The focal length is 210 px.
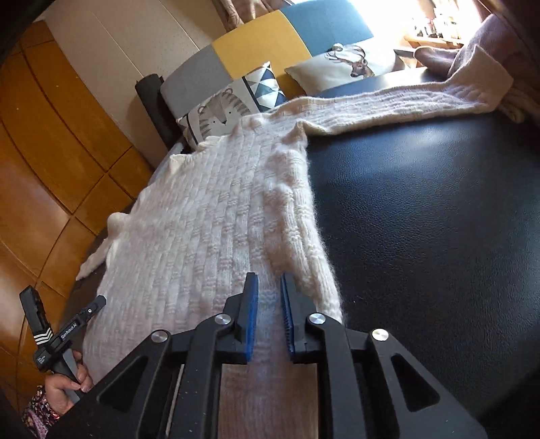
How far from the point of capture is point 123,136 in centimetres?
120.5

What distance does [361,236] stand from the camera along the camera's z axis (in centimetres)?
14.0

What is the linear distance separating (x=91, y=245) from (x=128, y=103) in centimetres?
101.2

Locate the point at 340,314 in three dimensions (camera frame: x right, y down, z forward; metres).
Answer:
(0.043, 0.053, 0.108)

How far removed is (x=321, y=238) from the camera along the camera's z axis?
0.157m

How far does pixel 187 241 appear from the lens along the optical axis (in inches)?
8.88

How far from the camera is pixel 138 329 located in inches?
6.75

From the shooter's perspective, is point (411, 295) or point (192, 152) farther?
point (192, 152)

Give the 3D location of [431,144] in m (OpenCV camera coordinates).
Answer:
(0.171, -0.083, 0.154)

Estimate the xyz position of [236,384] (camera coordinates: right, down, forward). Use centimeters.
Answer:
(-1.9, 10.0, 10.0)

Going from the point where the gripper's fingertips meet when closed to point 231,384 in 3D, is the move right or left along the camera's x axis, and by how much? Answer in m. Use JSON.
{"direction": "left", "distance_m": 0.024}

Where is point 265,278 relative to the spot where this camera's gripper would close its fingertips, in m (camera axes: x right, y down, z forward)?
(-0.002, 0.002, 0.014)

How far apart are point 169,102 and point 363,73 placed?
95.5cm

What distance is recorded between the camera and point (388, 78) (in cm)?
30.5

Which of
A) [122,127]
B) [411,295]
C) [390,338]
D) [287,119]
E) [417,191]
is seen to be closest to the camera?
[390,338]

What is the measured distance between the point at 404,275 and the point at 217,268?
144 millimetres

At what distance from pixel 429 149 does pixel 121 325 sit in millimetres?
403

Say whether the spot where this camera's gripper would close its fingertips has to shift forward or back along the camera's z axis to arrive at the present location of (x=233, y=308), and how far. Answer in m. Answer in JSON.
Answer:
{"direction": "back", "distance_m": 0.040}

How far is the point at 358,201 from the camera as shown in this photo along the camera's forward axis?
0.524ft

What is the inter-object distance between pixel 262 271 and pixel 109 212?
127.1cm

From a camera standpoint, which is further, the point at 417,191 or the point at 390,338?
the point at 417,191

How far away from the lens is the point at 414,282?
10.0cm

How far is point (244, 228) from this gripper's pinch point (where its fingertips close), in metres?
0.071

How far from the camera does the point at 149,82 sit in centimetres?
86.9

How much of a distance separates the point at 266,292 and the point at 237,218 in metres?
0.090

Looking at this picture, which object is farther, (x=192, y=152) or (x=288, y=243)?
(x=192, y=152)

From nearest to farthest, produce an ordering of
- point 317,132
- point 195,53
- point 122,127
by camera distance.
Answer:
point 317,132
point 195,53
point 122,127
